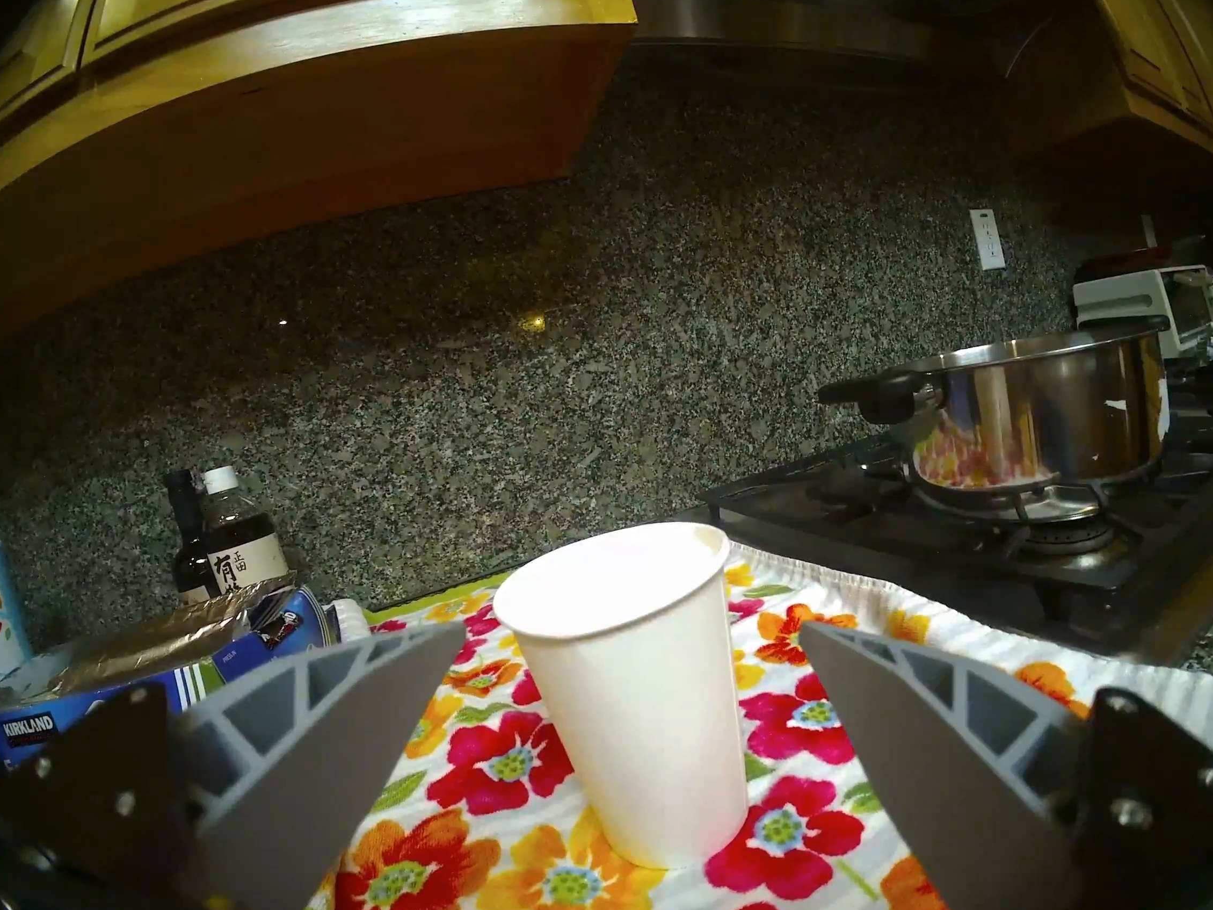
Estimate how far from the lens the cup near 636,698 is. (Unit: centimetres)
15

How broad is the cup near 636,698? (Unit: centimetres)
6

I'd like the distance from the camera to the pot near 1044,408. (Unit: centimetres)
27

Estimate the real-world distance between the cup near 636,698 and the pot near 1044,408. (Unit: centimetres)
29

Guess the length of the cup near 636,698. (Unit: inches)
5

